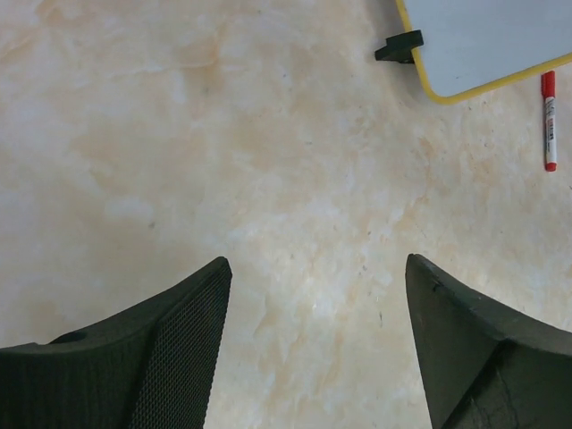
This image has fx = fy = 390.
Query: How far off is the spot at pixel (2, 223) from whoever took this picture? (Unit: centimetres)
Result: 21.0cm
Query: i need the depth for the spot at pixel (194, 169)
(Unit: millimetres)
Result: 256mm
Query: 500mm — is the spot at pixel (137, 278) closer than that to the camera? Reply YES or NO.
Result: YES
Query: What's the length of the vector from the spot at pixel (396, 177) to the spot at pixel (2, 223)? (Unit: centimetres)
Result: 27.1cm
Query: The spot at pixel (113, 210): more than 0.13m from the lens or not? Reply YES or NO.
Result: YES
